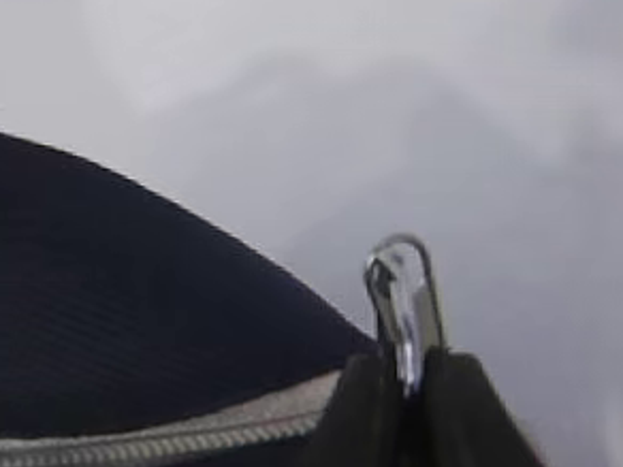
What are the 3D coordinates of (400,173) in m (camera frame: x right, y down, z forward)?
(0.032, -0.022, 0.381)

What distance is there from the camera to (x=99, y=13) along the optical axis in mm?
501

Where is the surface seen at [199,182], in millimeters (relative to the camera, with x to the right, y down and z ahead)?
(-44, -20, 419)

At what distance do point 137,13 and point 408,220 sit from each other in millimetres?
192

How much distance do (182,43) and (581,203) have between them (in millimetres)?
205

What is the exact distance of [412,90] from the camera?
0.400 meters

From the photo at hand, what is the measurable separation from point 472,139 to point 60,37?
0.223 m

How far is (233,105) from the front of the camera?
0.434 m

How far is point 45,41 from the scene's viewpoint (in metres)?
0.504

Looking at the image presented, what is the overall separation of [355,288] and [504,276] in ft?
0.174

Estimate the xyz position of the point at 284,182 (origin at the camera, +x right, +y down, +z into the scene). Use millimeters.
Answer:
(-10, -20, 402)

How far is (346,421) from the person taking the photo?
9.9 centimetres

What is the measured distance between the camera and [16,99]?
491 millimetres

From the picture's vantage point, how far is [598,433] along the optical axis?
302 millimetres

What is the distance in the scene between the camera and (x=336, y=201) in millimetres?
387

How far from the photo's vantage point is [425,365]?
4.40 inches

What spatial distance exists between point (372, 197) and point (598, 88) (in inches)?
3.56

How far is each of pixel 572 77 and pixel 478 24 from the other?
0.164ft
